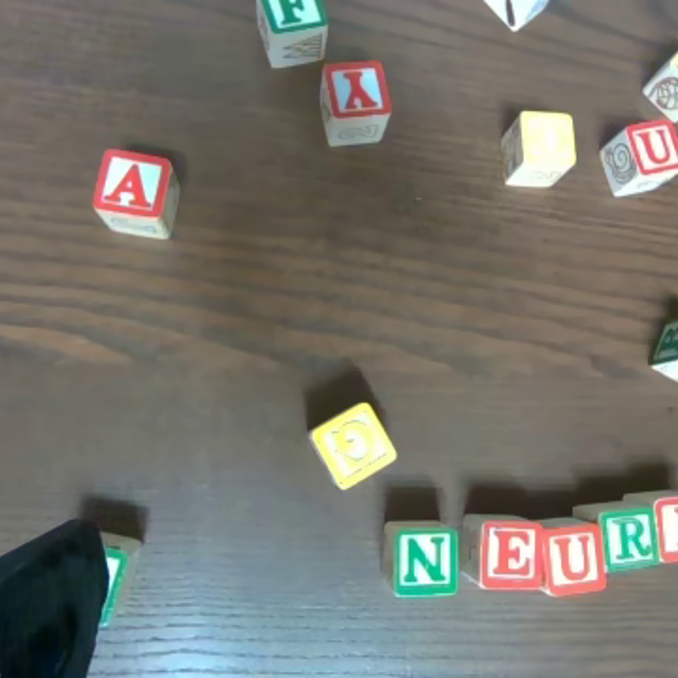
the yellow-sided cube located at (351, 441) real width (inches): 1
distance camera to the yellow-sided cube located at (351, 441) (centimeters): 28
